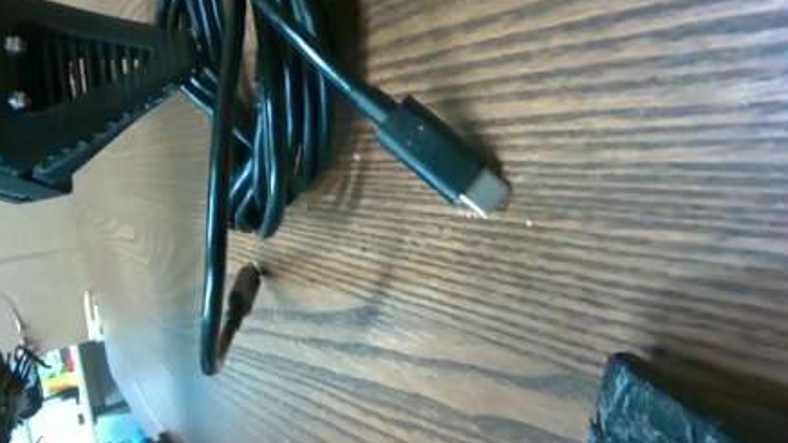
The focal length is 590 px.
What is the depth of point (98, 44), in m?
0.218
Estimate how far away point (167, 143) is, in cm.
35.1
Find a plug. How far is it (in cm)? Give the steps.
Location: (416, 134)
Edges: (391, 114), (500, 207)
Span in pixels = √((500 - 391)² + (207 - 114)²) = 143 px
Physical span ≈ 3.0 cm
Depth = focal length × physical span / span in pixels = 590 × 3.0 / 143 = 12.4 cm
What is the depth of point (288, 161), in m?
0.172
